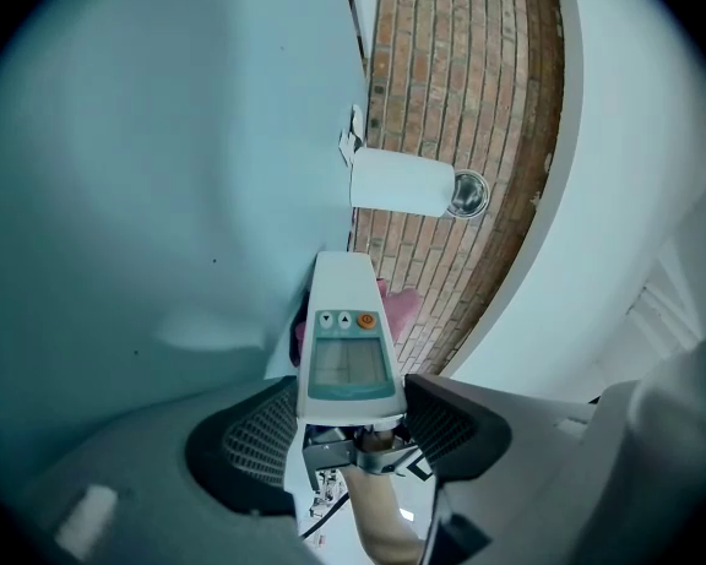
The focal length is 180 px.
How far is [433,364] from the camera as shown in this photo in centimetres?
109.2

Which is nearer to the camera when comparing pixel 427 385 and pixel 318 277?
pixel 427 385

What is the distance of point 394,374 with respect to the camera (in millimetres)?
90

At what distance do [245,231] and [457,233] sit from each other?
736 millimetres

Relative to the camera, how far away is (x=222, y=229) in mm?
61

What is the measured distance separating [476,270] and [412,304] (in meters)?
0.709

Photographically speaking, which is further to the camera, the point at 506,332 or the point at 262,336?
the point at 506,332

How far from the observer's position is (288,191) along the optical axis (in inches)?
4.31

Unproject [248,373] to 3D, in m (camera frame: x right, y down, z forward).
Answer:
(-0.058, 0.051, 0.089)

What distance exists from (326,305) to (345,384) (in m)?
0.050

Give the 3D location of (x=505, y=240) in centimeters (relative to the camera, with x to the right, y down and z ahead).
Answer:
(61.9, -17.1, 62.2)

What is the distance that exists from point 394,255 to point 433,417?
0.687m

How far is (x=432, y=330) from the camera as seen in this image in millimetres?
922

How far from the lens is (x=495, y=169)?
49.2 centimetres

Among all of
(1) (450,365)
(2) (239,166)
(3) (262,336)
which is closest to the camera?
(2) (239,166)

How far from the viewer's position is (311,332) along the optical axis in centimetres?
10.4

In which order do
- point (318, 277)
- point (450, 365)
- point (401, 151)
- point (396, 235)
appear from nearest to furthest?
point (318, 277)
point (401, 151)
point (396, 235)
point (450, 365)

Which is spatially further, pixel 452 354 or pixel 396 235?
pixel 452 354

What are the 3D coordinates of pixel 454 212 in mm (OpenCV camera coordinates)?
(284, -197, 468)

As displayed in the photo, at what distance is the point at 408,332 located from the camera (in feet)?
3.103

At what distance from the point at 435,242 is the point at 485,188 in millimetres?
290

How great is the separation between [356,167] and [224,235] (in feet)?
1.193

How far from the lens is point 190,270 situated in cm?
4.9
